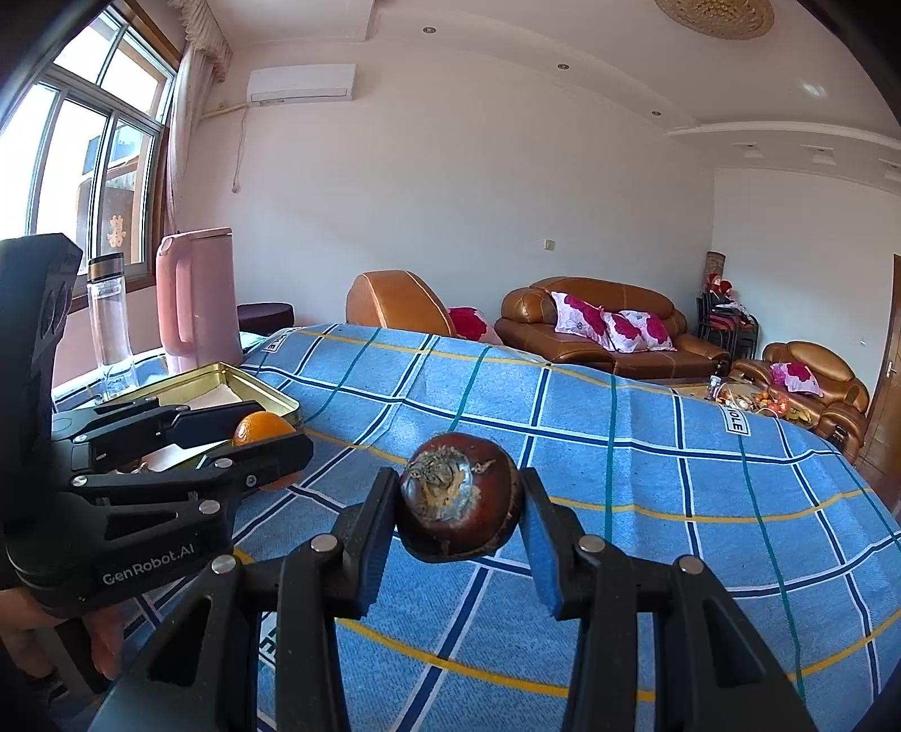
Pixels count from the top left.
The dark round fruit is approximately 3.8 cm in width.
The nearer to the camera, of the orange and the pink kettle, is the orange.
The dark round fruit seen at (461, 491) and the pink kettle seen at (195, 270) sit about 47.9 cm from each other.
